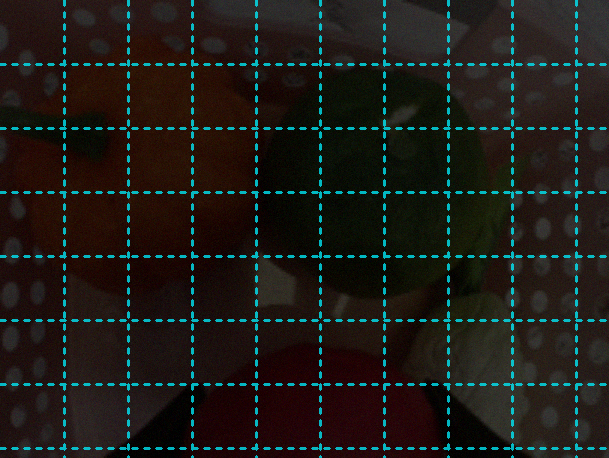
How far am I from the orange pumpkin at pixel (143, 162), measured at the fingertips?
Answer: 3.3 in
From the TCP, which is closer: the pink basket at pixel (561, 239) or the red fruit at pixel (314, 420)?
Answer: the red fruit
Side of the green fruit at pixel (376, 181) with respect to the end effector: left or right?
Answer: right
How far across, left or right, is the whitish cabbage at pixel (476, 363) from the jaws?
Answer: right 2.2 in
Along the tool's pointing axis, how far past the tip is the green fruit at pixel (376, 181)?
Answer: 0.5 in
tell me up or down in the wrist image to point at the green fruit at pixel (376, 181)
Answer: up
